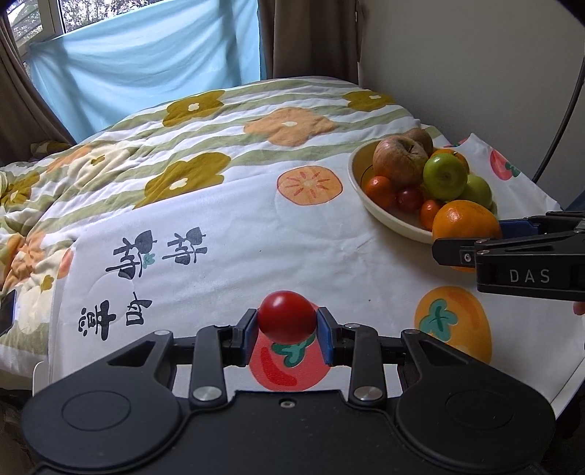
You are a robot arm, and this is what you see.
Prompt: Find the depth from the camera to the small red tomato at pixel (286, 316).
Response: 0.135 m

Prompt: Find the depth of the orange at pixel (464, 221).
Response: 0.156 m

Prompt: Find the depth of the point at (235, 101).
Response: 0.956 m

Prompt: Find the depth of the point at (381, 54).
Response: 1.005 m

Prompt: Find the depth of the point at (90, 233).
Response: 0.310 m

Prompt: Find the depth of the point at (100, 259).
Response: 0.279 m

